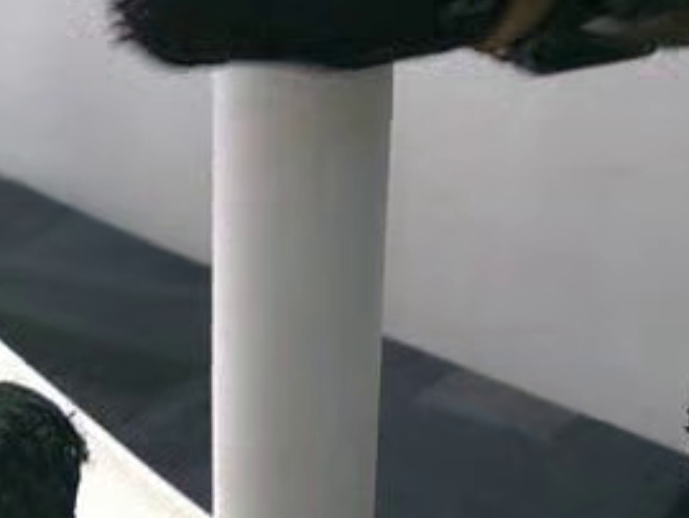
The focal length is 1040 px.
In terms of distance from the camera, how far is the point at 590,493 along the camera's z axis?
17.49 inches

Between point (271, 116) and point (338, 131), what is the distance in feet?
0.052

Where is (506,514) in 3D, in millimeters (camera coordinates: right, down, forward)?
(66, 106, 427)

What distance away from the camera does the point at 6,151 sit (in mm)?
793

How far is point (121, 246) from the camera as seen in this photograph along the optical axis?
685 mm

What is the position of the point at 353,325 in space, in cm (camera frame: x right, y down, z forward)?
(0.2, 1.7, 26.8)

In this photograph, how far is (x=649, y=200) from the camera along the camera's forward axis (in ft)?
1.607

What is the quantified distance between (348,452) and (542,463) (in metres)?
0.207

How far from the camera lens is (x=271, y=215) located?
0.830 ft

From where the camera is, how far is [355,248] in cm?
26.1

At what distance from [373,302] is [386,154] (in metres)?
0.039

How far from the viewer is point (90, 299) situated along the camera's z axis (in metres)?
0.600

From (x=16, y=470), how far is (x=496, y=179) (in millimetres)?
466

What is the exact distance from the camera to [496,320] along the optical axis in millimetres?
556

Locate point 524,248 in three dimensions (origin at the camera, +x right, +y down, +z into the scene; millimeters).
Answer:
(91, -5, 536)

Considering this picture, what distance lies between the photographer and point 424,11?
18.7cm

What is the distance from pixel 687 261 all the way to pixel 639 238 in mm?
25
